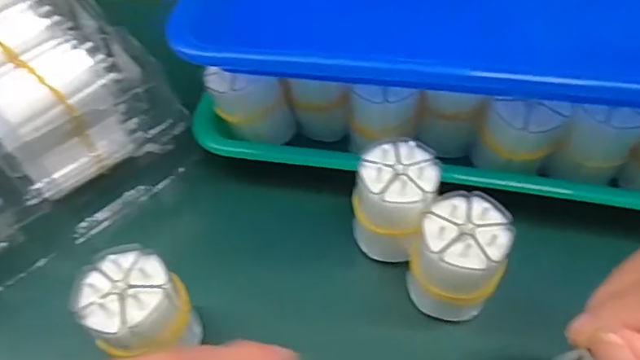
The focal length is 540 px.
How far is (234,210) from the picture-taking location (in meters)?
0.332

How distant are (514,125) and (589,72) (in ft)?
0.353

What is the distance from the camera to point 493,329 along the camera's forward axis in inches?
10.27

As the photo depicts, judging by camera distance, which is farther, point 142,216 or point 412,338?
point 142,216

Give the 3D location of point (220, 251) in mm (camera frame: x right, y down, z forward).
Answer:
(-58, 42, 318)

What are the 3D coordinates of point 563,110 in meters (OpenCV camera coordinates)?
(0.119, -0.034, 0.265)

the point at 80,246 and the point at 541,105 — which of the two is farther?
the point at 80,246

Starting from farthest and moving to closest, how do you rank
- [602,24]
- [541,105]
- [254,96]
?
[602,24]
[254,96]
[541,105]

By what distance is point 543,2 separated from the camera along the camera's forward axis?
339 mm

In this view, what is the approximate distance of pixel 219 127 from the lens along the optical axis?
0.318m

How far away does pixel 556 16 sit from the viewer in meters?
0.337

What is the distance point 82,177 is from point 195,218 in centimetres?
6.8

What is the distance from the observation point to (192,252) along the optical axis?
31.6 cm

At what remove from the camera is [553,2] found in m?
0.336

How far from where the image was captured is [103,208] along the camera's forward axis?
31.7 cm

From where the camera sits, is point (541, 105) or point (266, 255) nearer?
point (541, 105)

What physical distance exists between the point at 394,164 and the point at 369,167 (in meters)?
0.012

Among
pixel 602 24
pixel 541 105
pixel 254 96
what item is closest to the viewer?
pixel 541 105

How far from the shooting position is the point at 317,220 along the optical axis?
32.2 centimetres

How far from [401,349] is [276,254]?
8.8 cm

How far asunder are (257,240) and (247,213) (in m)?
0.020

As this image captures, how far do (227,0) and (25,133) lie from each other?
0.125 meters

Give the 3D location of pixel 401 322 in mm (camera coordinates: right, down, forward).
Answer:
(42, 73, 280)
